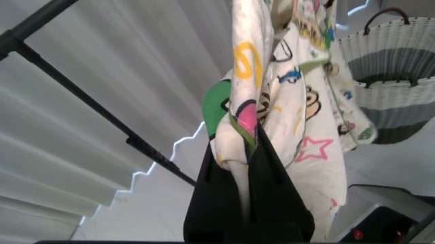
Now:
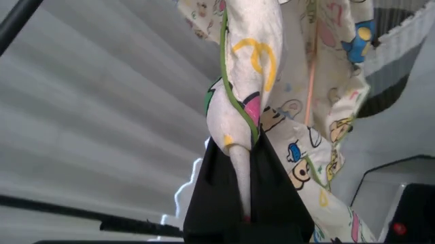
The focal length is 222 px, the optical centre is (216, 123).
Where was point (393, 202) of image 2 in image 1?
[363, 214]
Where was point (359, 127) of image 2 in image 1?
[362, 150]
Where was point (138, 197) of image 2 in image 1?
[146, 133]
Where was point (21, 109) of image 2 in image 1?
[82, 15]
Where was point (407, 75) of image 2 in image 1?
[426, 121]
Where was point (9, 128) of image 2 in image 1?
[67, 28]
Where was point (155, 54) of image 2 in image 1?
[211, 11]
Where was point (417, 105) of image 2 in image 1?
[421, 151]
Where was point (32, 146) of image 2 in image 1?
[79, 52]
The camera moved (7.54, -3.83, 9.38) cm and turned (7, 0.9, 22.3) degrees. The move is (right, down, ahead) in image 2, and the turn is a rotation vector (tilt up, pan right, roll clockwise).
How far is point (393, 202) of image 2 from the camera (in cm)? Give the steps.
Same point in image 1: (363, 214)
Lens distortion: small
Corrected for the turn = (363, 214) rotated by (-7, -0.9, -22.3) degrees = (394, 180)
Disparity in y = 180 - 202 = -22 px
Pixels from centre = 180 - 123 = 57 px
Depth = (focal length × move down - pixels from centre × move ahead) / disparity = (222 × (-3.83) - 57 × 9.38) / (-22) = (-850.26 - 534.66) / (-22) = -1384.92 / (-22) = 63.0 cm
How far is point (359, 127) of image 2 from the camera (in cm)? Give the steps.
Same point in image 1: (362, 150)
Lens distortion: small
Corrected for the turn = (362, 150) rotated by (-7, -0.9, -22.3) degrees = (363, 120)
Disparity in y = 120 - 127 = -7 px, too small to triangulate
Depth ≈ 100.3 cm
